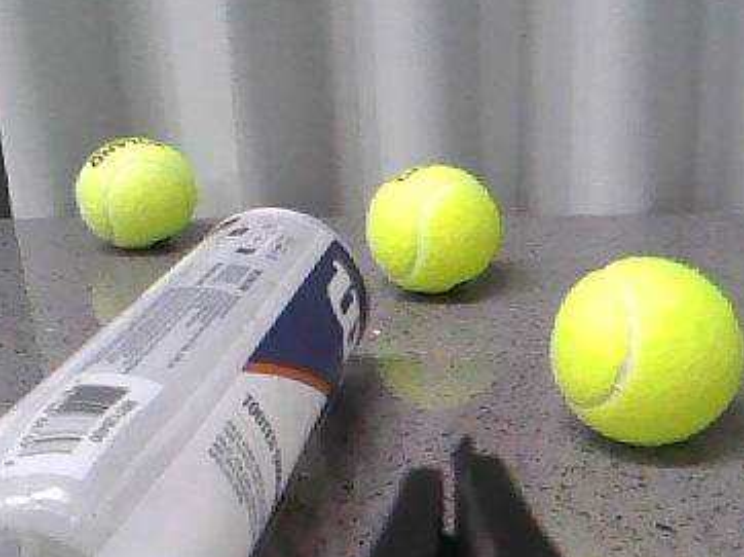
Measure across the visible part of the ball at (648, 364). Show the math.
Actual span ~ 6.6 cm
Edges: (648, 257), (648, 447)
Apparent span = 447 - 257 = 190 px
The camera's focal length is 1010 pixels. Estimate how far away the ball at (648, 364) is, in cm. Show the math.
Distance from the camera = focal length * actual span / apparent span = 1010 * 6.6 / 190 = 35.1 cm
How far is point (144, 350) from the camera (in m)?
0.278
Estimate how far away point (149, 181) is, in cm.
58.6
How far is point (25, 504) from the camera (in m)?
0.218
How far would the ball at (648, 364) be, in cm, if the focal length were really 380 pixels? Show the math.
Distance from the camera = focal length * actual span / apparent span = 380 * 6.6 / 190 = 13.2 cm
